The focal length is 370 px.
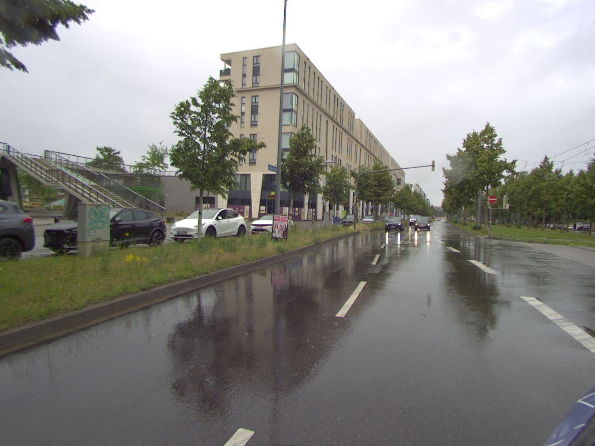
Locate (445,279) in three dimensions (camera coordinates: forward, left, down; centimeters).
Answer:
(855, -340, 125)

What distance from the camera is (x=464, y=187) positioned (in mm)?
45239

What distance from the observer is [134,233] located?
453 inches

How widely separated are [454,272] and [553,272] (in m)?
2.93

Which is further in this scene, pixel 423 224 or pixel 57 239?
pixel 423 224

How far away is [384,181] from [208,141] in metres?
36.6

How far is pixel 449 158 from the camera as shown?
1727 inches

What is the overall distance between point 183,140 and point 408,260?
8.50 metres

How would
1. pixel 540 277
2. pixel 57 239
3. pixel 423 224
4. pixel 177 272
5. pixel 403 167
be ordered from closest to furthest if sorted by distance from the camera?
pixel 177 272, pixel 540 277, pixel 57 239, pixel 403 167, pixel 423 224

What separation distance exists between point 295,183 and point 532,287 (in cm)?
1445

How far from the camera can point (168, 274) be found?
691cm

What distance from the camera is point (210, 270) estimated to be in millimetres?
7918

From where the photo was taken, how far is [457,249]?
16.1 m

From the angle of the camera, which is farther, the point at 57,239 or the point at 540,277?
the point at 57,239

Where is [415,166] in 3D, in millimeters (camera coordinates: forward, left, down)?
(32881, -10469, -4847)

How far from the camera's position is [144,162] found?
51.9m

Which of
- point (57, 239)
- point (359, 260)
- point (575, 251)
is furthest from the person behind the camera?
point (359, 260)

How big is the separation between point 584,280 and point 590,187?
38144 mm

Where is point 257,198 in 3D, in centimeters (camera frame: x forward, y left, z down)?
(5635, 620, -357)

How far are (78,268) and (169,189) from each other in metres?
58.2

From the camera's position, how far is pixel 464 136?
4338 centimetres

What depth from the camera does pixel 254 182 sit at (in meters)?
56.4

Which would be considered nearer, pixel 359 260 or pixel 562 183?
pixel 359 260
